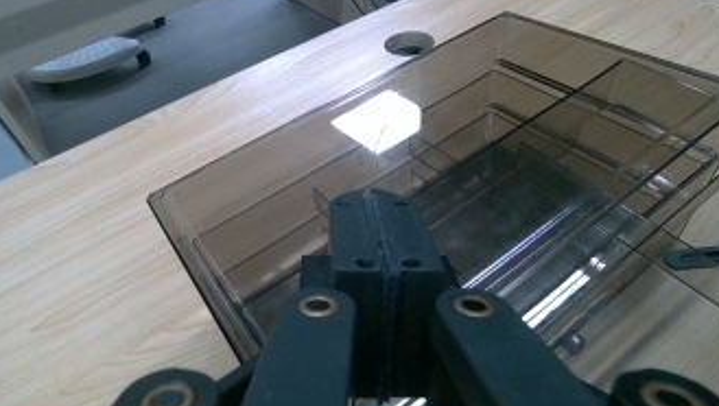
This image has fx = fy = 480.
Q1. How long would a straight line from pixel x=193, y=180 to pixel x=387, y=57 be?
A: 60.3 centimeters
B: 29.9 centimeters
C: 121.7 centimeters
D: 245.5 centimeters
A1. B

Q2. Could you check if pixel x=442, y=138 is closer to the camera than 40 centimeters?
A: No
B: Yes
A2. B

Q3. distance from pixel x=84, y=53 to pixel x=516, y=337?
A: 295.5 centimeters
B: 185.4 centimeters
A3. B

Q4. closer one? pixel x=84, y=53 / pixel x=226, y=372
A: pixel x=84, y=53
B: pixel x=226, y=372
A4. B

Q5. How far does the camera sit from pixel x=516, y=337?
A: 10.0 centimeters
B: 6.5 centimeters
A5. B

Q6. Check the photo: how much farther is pixel x=387, y=57 than pixel x=193, y=180?
A: 25.0 centimeters
B: 9.3 centimeters
C: 15.2 centimeters
D: 41.0 centimeters
A6. A

Q7. Estimate the distance from the camera to pixel x=99, y=352.
A: 26.2 centimeters
B: 12.6 centimeters
A7. A

